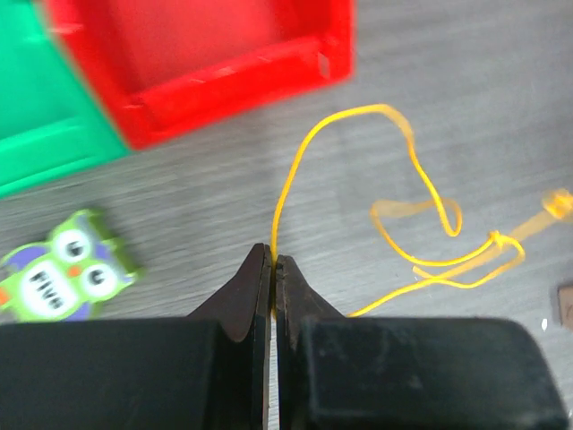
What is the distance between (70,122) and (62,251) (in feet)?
0.231

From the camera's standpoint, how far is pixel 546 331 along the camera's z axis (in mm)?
245

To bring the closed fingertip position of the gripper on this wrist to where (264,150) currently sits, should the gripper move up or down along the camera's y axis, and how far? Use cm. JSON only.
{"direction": "up", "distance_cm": 5.7}

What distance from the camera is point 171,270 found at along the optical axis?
0.741ft

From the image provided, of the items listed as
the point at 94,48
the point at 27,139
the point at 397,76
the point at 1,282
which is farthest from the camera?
the point at 397,76

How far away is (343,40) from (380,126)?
2.57 inches

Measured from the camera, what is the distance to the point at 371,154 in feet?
0.762

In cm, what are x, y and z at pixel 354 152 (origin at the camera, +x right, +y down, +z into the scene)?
(4.0, -3.7, 23.1)

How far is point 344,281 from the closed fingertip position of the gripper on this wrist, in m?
0.096

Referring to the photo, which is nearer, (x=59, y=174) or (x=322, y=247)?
(x=59, y=174)

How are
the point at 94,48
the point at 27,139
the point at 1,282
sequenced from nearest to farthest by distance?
1. the point at 94,48
2. the point at 27,139
3. the point at 1,282

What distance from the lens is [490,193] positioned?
0.783ft

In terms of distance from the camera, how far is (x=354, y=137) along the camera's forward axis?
0.231m

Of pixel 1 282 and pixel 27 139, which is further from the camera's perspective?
pixel 1 282

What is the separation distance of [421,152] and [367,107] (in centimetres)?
4.3

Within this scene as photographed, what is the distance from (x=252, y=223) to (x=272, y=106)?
0.070 metres

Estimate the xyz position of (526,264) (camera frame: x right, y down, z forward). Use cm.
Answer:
(15.0, 3.1, 24.2)

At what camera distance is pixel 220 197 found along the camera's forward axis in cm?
22.6

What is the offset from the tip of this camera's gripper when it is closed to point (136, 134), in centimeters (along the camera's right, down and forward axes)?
(-6.7, -5.7, 3.5)

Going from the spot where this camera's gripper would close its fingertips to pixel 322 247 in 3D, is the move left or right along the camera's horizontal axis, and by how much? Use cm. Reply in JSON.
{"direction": "right", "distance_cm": 2.6}

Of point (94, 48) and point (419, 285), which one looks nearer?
point (94, 48)

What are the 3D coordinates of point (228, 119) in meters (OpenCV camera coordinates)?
(-0.034, -0.056, 0.225)

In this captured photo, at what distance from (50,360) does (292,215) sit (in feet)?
0.656

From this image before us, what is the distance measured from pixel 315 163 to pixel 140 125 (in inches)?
3.92

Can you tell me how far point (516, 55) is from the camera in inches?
9.31

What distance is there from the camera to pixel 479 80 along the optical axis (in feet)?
0.773

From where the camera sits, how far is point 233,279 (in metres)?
0.112
